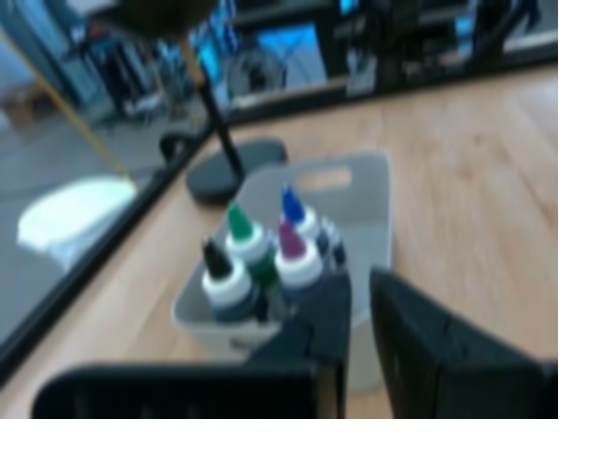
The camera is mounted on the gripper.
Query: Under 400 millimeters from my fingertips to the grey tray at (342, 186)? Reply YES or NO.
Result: YES.
